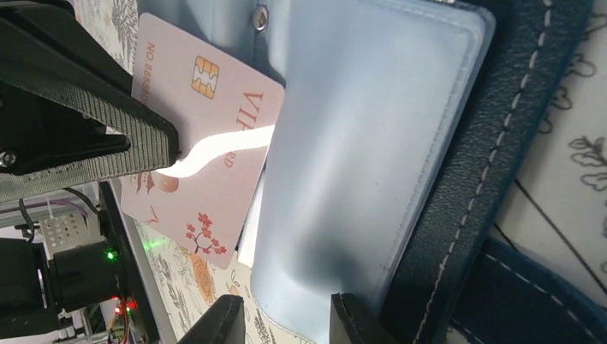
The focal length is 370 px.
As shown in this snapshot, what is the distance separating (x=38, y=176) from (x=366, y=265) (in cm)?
12.3

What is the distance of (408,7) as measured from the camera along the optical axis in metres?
0.065

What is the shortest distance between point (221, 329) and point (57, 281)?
349 mm

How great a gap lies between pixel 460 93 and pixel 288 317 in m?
0.082

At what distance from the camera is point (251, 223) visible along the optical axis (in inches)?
5.16

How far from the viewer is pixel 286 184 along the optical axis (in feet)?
0.330

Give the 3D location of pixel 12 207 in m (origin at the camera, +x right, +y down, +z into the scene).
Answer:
(-0.512, 0.061, 0.613)

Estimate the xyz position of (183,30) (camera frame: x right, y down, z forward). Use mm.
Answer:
(-39, -46, 118)

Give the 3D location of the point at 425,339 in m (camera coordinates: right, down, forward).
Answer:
(0.026, 0.035, 0.078)

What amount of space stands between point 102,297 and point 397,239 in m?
0.377

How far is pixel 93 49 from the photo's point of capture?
13.3cm

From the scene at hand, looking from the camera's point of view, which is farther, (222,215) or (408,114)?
(222,215)

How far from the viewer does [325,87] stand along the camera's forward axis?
0.083m

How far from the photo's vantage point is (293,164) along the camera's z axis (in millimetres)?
97

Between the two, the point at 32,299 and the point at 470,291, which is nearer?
the point at 470,291

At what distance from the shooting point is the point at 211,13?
110 mm

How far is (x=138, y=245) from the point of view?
356mm

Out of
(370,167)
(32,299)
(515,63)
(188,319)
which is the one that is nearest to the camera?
(515,63)

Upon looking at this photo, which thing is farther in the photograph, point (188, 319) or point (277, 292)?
point (188, 319)

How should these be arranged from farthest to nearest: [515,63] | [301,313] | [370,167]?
[301,313], [370,167], [515,63]

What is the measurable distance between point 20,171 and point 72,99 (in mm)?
40

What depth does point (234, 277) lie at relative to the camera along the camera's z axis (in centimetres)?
16.5

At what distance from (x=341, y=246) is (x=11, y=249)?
1.199 ft
